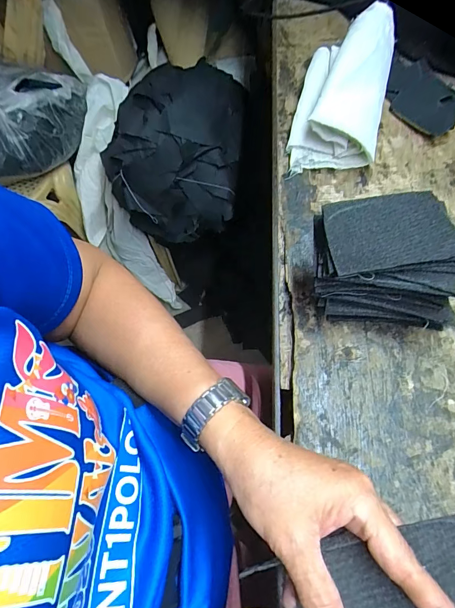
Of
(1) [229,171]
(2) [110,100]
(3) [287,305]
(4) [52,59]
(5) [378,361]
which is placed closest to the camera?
(5) [378,361]

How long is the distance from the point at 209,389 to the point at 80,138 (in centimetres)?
88.2

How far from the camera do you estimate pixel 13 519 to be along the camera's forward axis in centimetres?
14.4

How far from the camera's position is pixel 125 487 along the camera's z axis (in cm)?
22.0

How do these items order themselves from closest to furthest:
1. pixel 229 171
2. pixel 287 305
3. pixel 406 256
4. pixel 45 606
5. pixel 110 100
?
pixel 45 606 < pixel 406 256 < pixel 287 305 < pixel 229 171 < pixel 110 100

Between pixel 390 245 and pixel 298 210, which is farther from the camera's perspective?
pixel 298 210

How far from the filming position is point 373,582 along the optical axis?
0.683 feet

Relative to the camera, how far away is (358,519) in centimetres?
20.0

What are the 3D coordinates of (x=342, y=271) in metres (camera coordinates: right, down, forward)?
(0.097, -0.027, 0.301)

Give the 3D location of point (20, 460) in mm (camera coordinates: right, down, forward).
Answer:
(-88, 67, 152)

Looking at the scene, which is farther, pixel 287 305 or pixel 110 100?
pixel 110 100

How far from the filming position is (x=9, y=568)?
0.14 m

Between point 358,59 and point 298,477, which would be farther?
point 358,59

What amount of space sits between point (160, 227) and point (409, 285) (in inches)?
25.59

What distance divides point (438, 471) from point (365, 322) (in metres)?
0.15

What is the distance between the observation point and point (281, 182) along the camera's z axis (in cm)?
45.3

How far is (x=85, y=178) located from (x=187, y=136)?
1.293 ft

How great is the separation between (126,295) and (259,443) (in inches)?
6.21

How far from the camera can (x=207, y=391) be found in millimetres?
253

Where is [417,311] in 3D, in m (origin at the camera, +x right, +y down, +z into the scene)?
(0.176, 0.007, 0.332)

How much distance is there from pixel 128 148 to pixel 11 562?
2.503 ft

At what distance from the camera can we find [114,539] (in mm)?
208

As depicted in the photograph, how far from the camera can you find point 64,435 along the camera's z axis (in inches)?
6.85
